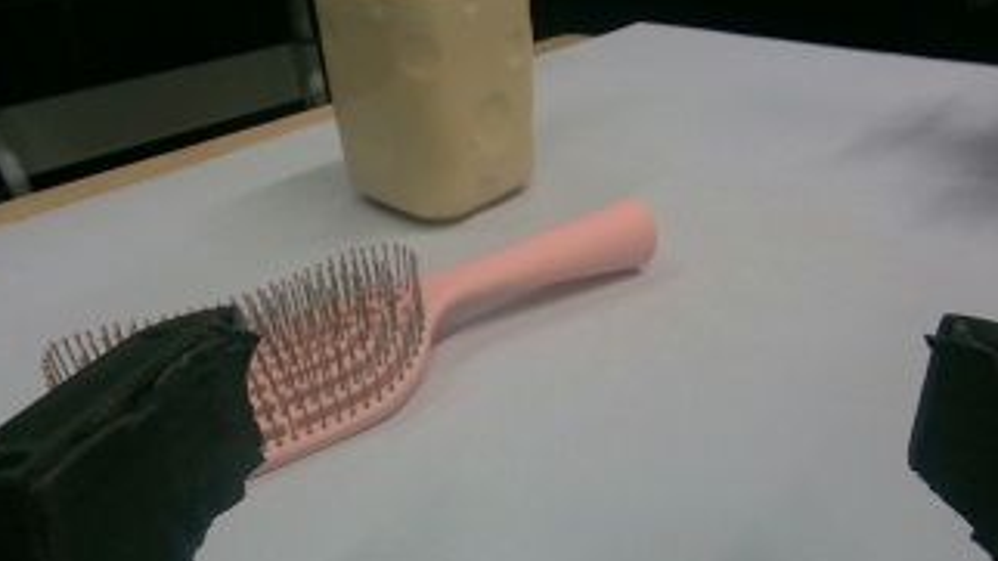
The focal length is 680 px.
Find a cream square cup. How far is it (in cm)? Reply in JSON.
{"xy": [423, 23], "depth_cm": 28.6}
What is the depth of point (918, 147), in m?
0.405
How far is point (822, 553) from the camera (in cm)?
17.9
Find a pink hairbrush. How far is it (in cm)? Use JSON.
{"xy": [345, 317], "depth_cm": 23.6}
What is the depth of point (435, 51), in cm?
29.2
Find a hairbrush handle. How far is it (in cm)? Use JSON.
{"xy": [602, 243], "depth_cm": 27.8}
